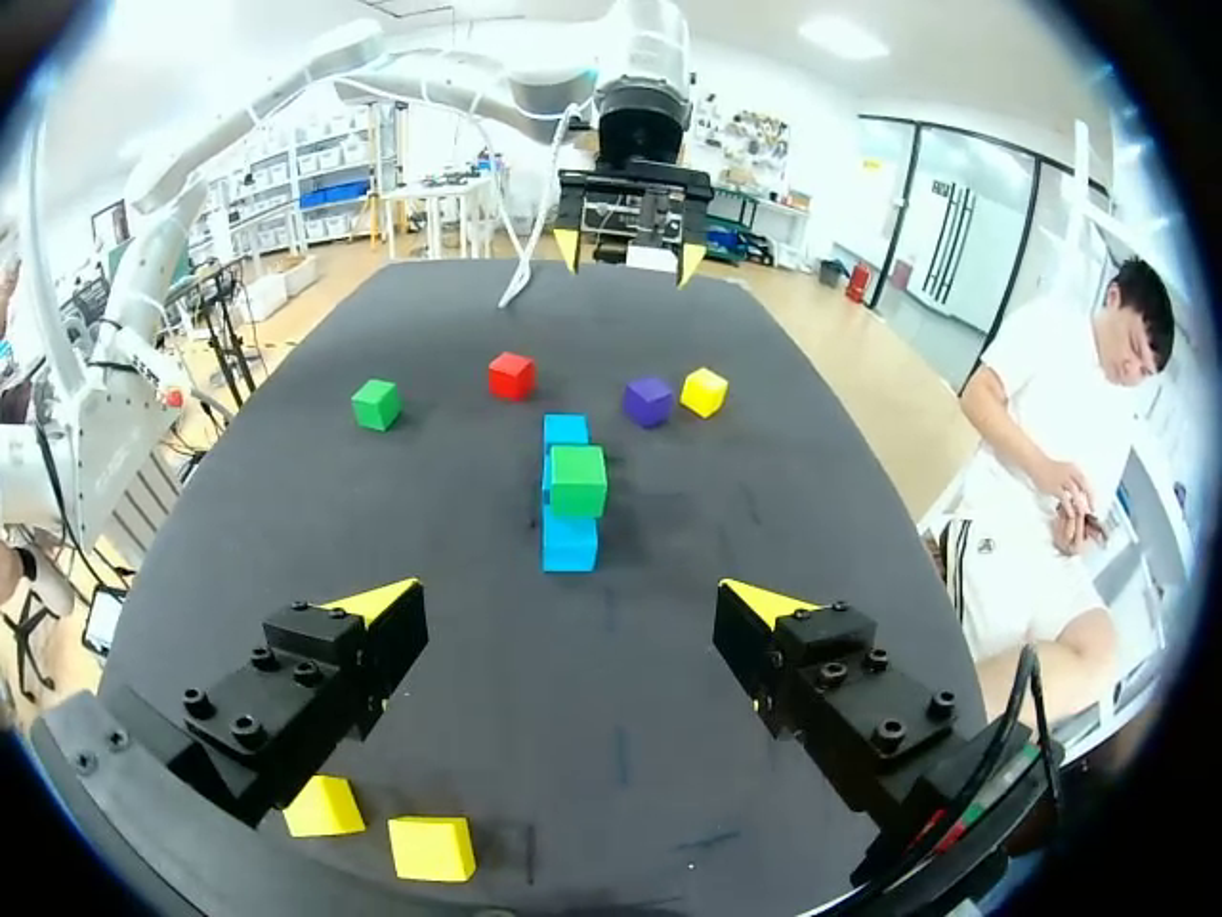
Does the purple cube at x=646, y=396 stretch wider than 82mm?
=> No.
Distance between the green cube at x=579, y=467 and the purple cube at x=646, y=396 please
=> About 133mm.
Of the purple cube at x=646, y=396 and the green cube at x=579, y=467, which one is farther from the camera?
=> The purple cube.
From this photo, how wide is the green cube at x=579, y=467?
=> About 29mm.
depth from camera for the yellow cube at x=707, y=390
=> About 352mm.
